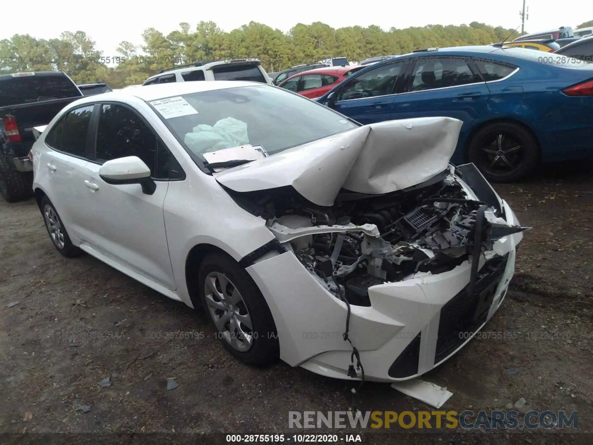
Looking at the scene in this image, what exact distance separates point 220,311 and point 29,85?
723 cm

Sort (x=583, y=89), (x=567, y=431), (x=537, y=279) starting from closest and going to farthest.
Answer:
(x=567, y=431), (x=537, y=279), (x=583, y=89)

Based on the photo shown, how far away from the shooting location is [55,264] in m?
4.53

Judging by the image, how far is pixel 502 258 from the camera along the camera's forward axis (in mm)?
2387

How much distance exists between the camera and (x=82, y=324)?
11.0 feet

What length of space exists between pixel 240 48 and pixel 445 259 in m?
34.7

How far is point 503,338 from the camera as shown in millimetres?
2660

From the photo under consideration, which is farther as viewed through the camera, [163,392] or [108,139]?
[108,139]

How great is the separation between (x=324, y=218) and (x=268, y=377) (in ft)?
3.14

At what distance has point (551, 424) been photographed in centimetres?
206

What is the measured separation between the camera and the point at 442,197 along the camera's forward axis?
2703mm

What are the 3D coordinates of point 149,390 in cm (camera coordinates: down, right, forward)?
(97, -85, 259)

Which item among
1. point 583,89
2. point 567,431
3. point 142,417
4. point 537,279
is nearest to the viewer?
point 567,431

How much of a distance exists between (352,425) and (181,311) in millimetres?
1663

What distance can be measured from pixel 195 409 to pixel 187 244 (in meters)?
0.90

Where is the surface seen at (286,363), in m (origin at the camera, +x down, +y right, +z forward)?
(0.81, -0.06, 2.58)

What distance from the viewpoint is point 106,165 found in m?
2.71

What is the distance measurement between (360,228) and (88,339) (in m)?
2.18

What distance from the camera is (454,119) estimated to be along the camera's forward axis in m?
2.69

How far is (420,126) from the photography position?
2.60 meters

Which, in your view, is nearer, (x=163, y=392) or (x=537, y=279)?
(x=163, y=392)

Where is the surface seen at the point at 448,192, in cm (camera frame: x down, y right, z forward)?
(-18, 94, 278)

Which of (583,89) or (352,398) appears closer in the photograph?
(352,398)
